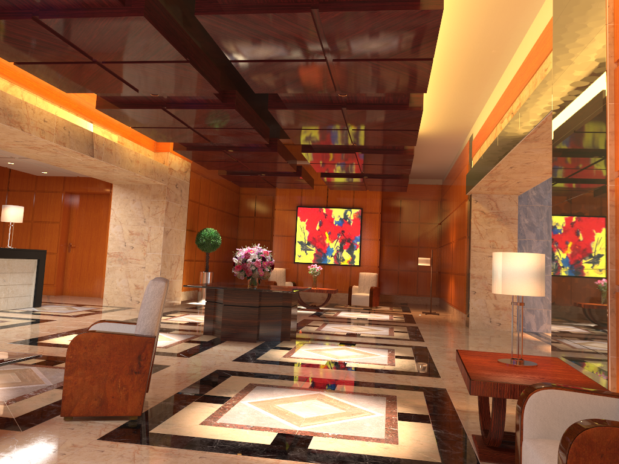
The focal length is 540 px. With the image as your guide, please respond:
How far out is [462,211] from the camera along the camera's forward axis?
12.0 meters

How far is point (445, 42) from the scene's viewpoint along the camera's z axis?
23.6ft

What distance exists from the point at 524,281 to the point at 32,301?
997 centimetres

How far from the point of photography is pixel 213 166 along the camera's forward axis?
12479mm

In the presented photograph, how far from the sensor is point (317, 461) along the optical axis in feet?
10.1

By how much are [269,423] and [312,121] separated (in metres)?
5.21

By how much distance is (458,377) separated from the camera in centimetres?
571

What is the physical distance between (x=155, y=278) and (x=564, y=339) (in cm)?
345

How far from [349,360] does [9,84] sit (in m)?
6.03

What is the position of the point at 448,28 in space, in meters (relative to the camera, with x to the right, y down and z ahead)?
(1.75, -2.31, 6.77)

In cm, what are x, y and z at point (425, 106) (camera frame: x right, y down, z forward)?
(219, -195, 1007)

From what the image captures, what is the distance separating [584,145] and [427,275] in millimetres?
13771

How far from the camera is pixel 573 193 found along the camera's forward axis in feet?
14.8

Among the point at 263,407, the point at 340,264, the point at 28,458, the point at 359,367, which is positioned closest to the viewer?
the point at 28,458

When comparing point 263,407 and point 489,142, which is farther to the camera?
point 489,142

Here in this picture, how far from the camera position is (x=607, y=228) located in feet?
12.4

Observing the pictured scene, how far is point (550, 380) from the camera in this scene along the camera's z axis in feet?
9.99

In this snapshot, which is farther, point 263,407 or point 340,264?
point 340,264

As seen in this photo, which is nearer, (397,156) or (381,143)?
(381,143)

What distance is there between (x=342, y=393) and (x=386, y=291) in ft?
43.7

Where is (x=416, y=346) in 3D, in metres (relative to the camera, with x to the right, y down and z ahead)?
(1.57, 2.00, 7.88)

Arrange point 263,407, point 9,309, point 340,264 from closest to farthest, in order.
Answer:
point 263,407 → point 9,309 → point 340,264

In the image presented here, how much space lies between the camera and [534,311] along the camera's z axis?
1074 centimetres
